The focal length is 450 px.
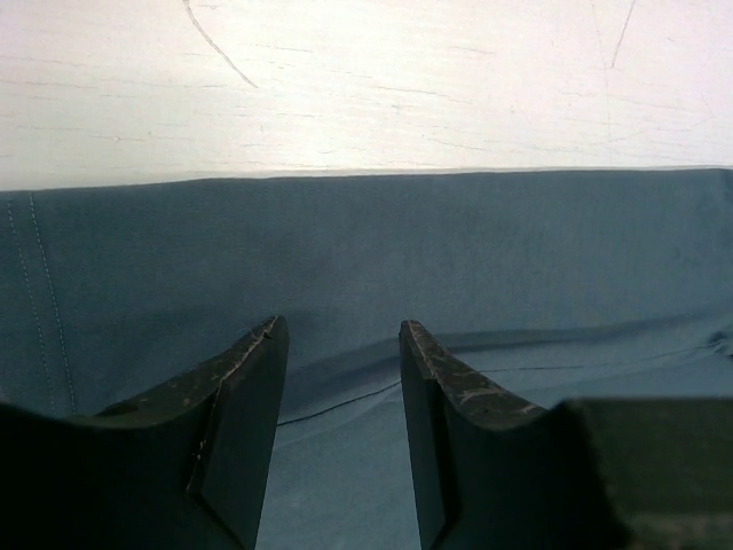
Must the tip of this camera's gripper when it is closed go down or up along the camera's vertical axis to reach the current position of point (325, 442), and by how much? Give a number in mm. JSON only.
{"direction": "down", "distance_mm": 57}

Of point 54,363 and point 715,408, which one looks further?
point 54,363

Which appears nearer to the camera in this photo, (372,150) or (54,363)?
(54,363)

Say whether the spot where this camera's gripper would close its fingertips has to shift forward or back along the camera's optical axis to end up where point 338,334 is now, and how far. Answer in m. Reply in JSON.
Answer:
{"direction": "forward", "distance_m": 0.047}

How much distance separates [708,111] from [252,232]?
28.8 cm

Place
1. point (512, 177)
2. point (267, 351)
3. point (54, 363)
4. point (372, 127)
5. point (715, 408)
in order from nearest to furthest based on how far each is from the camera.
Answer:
point (715, 408) < point (267, 351) < point (54, 363) < point (372, 127) < point (512, 177)

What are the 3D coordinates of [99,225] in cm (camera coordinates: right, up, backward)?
(-9.4, 2.0, -16.2)

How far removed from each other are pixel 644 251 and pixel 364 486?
204mm

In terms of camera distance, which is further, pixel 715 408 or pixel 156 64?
pixel 156 64

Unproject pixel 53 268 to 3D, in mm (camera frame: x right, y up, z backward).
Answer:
(-109, 4, -159)

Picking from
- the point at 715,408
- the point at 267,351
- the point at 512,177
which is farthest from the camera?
the point at 512,177

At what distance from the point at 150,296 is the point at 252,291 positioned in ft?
0.125

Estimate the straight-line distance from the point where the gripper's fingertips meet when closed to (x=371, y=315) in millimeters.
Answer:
53

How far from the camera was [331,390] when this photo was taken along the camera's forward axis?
0.649 feet

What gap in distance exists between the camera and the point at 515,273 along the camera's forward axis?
0.226 m

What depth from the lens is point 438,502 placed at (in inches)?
3.20

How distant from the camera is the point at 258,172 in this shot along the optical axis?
186 mm

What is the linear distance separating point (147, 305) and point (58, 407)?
0.157 feet

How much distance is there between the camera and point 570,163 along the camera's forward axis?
9.48 inches

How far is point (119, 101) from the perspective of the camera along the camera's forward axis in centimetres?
16.7

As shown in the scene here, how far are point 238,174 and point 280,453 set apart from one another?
0.394ft

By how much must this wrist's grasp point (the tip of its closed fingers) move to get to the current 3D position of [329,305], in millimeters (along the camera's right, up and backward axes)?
(-7, 6, -44)

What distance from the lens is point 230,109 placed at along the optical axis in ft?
0.592

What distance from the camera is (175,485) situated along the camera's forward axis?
6.5cm

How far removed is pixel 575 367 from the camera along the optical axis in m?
0.245

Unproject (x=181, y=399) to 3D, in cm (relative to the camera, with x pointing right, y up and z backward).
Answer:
(-3.2, -2.2, -8.2)

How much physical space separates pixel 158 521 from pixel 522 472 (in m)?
0.052
